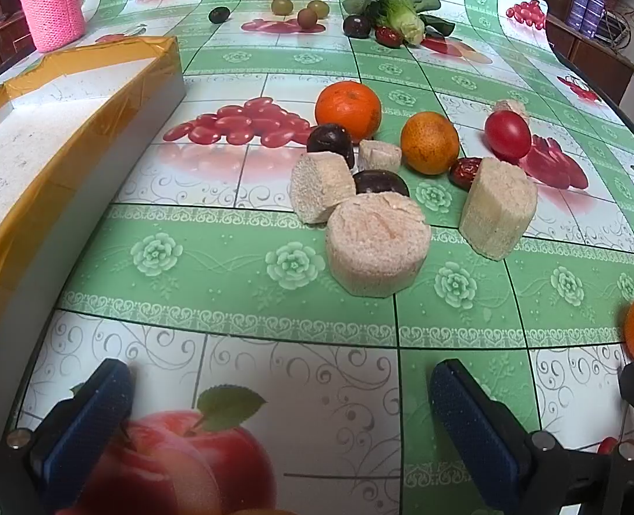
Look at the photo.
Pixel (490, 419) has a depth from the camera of 0.08 metres.
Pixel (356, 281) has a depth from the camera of 0.12 metres.
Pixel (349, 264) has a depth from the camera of 0.11 metres.
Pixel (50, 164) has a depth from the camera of 0.09 metres.
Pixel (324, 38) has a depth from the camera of 0.29 metres.
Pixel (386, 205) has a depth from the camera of 0.12 metres.
